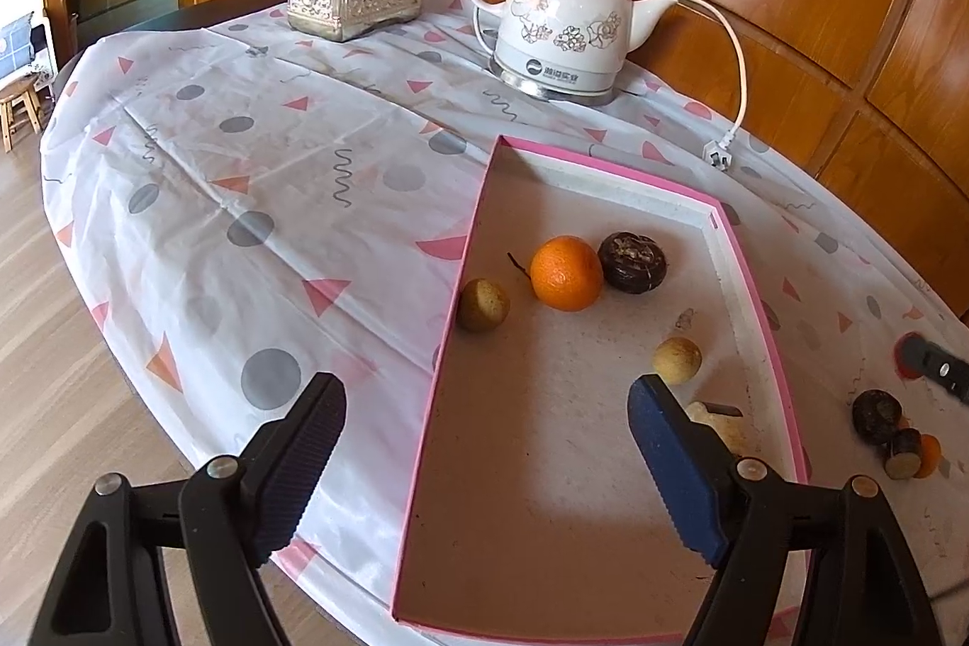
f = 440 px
Q1. Toward the pale fruit located at (483, 304), does the pink-rimmed shallow tray located at (538, 532) need to move up or down in the image?
A1. Up

Q2. If you start at the pink-rimmed shallow tray located at (538, 532) and move toward the orange located at (566, 272) in the picture, do you go down or up?
A2. Up

Q3. The orange located at (566, 272) doesn't move. Which direction in the frame, up or down, does the white kettle have to travel to reach it?
A3. Down

